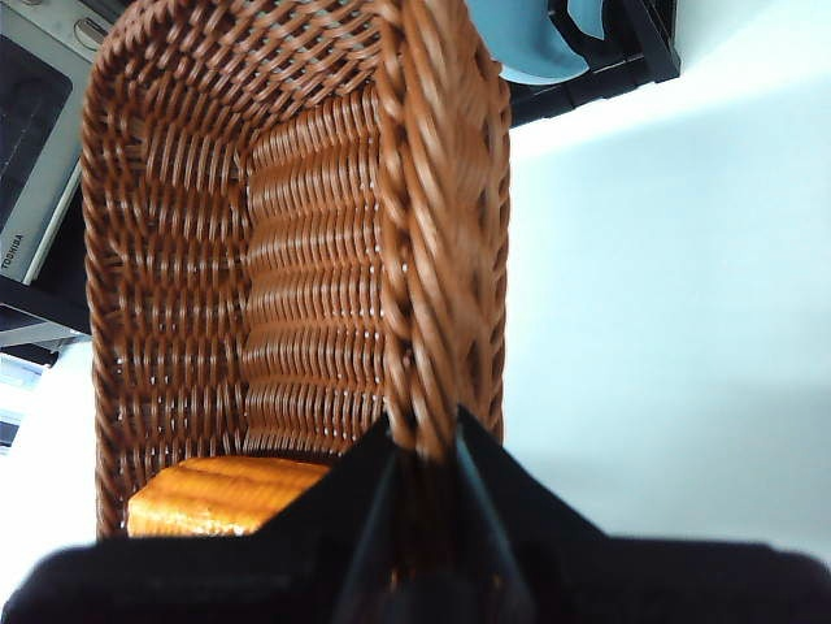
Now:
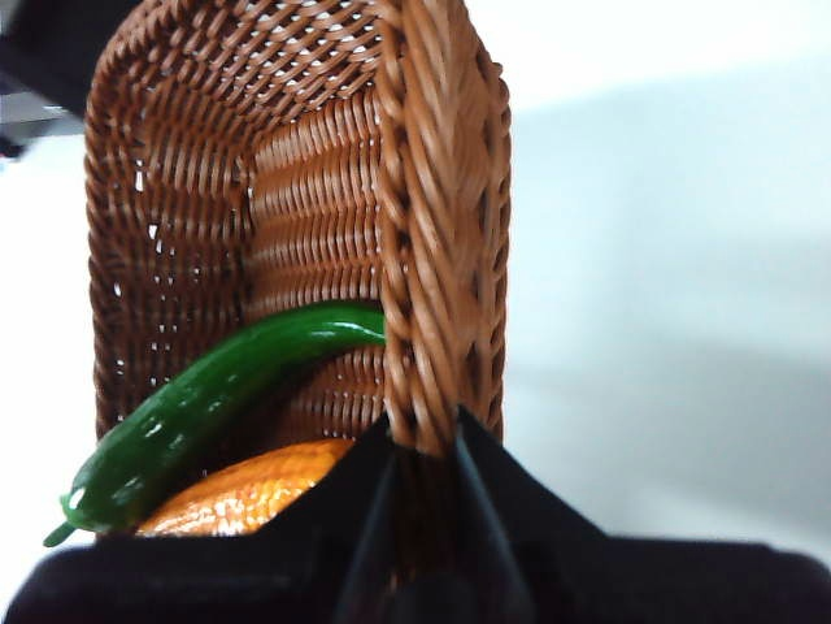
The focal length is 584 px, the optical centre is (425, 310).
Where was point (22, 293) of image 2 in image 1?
[57, 478]
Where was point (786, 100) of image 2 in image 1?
[607, 285]
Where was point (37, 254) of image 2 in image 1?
[70, 443]
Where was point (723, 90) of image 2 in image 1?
[567, 279]
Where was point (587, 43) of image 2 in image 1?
hidden
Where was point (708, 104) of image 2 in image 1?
[557, 290]
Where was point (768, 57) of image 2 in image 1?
[594, 253]
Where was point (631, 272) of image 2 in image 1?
[513, 427]
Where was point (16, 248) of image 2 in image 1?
[53, 439]
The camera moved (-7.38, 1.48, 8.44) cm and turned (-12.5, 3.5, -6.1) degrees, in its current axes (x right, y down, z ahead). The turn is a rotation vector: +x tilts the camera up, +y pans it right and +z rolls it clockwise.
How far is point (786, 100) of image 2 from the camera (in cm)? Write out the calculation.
Match in image 1: (607, 285)
Lens distortion: small
With the camera's turn undone = (607, 285) rotated by (12.5, -3.5, 6.1) degrees = (582, 174)
Disparity in x = 582 - 786 = -204 px
Pixels from centre = 582 - 425 = 157 px
Depth = (focal length × move right - pixels from centre × move ahead) / disparity = (584 × (-7.38) - 157 × 8.44) / (-204) = (-4309.92 - 1325.08) / (-204) = -5635 / (-204) = 27.6 cm
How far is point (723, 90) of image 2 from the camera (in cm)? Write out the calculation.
Match in image 1: (567, 279)
Lens distortion: small
With the camera's turn undone = (567, 279) rotated by (12.5, -3.5, 6.1) degrees = (543, 163)
Disparity in x = 543 - 723 = -180 px
Pixels from centre = 543 - 425 = 118 px
Depth = (focal length × move right - pixels from centre × move ahead) / disparity = (584 × (-7.38) - 118 × 8.44) / (-180) = (-4309.92 - 995.92) / (-180) = -5305.84 / (-180) = 29.5 cm
